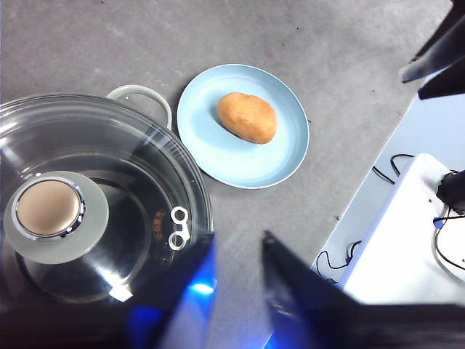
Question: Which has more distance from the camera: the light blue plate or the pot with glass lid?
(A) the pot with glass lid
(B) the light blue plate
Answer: B

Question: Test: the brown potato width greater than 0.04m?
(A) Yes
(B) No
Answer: A

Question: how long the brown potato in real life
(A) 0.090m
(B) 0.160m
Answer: A

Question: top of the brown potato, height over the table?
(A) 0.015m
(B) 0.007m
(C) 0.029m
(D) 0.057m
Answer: D

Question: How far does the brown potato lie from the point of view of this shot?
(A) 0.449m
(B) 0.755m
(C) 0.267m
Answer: A

